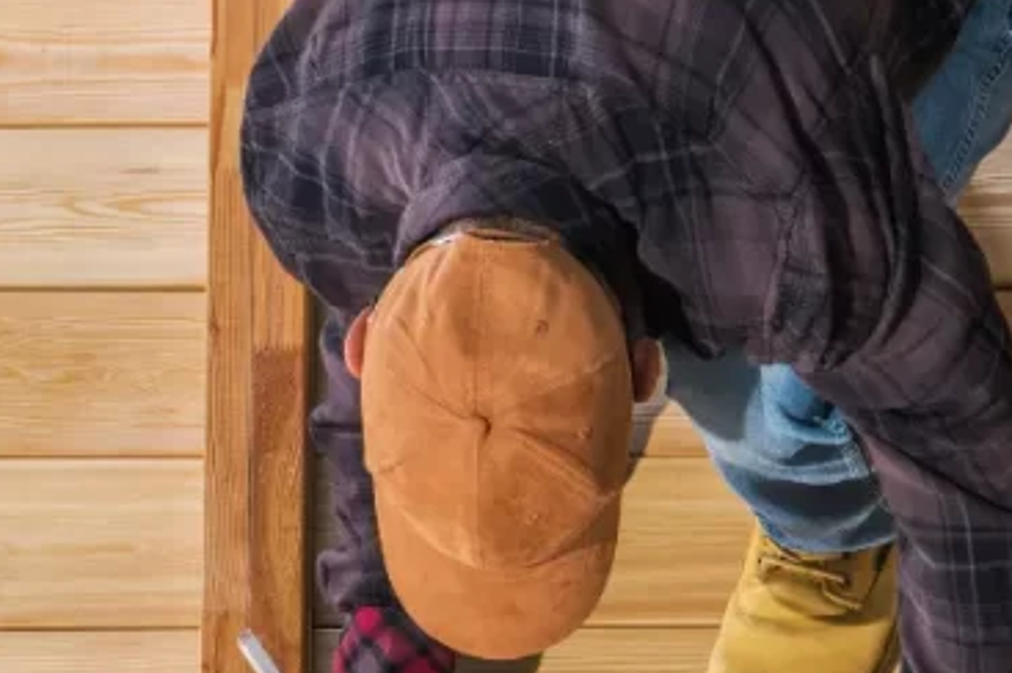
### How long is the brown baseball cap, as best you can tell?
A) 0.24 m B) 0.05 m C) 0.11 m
A)

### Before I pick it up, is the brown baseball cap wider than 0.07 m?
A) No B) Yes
B)

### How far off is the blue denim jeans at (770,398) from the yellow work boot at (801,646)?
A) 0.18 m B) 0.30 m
B)

